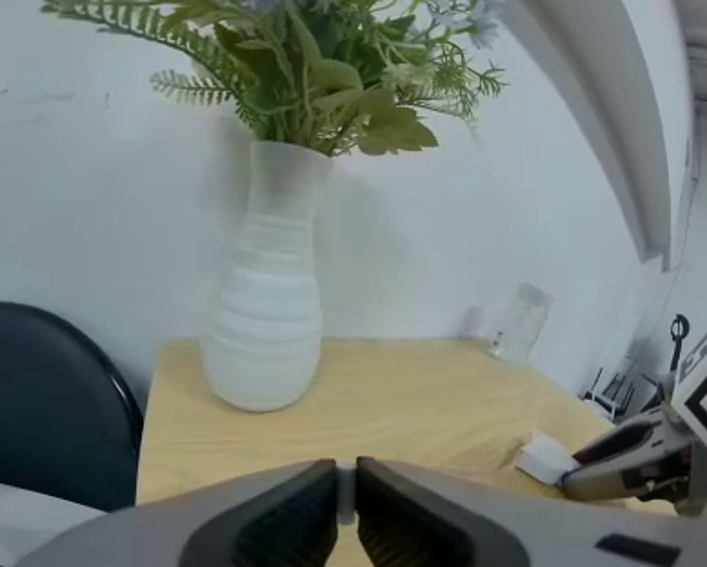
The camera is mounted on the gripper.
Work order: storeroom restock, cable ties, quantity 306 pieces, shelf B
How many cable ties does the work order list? The work order lists 306 pieces.
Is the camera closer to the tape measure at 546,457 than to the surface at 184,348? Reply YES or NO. YES.
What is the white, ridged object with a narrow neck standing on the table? It is a vase holding leafy stems and flowers.
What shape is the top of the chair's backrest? The top of the backrest is rounded, curving over like an arch.
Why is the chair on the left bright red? It isn't red; it's black.
